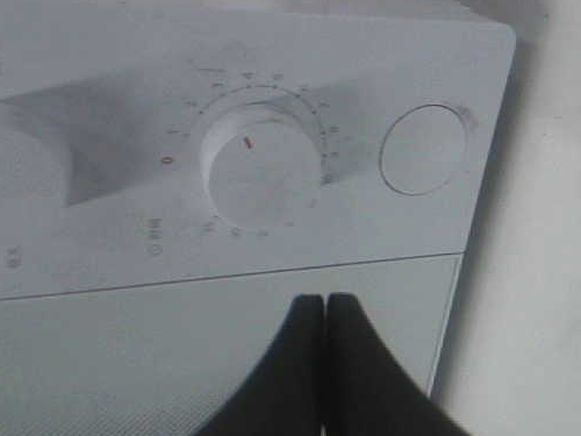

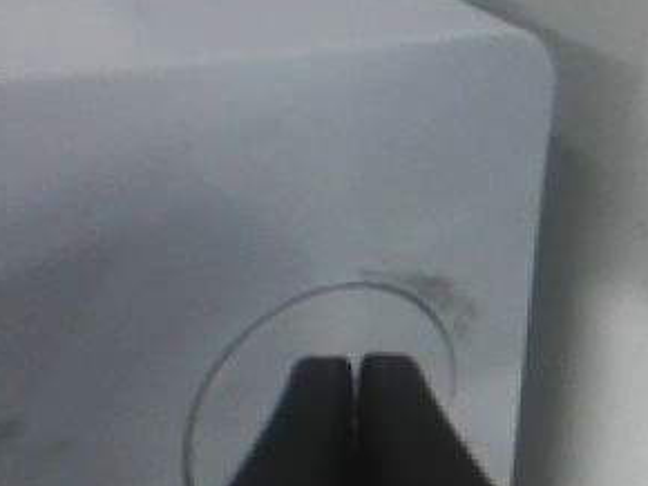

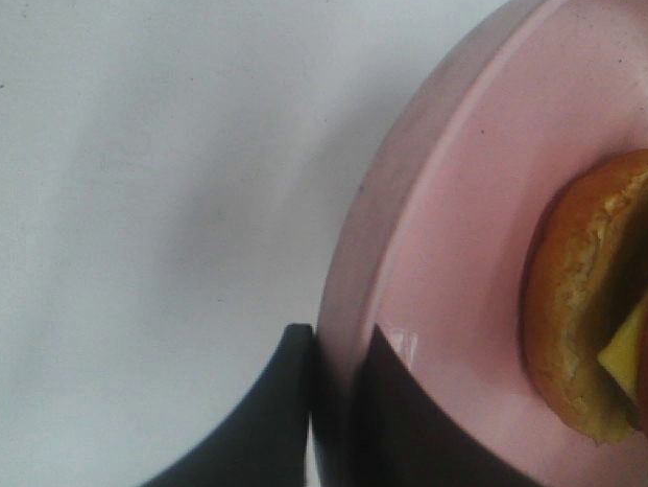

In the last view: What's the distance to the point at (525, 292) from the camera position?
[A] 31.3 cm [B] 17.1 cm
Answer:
B
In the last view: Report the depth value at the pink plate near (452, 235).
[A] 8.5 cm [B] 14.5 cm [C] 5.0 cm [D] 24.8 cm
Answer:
B
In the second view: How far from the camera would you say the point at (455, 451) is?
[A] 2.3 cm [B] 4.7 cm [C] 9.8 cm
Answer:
C
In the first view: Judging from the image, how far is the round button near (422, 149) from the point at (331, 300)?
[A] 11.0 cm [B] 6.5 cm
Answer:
A
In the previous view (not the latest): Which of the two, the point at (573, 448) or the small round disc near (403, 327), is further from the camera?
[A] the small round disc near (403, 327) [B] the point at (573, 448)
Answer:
B
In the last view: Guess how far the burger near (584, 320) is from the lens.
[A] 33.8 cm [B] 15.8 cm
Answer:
B
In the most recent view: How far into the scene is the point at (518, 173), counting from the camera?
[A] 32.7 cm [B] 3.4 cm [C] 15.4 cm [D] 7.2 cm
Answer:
C
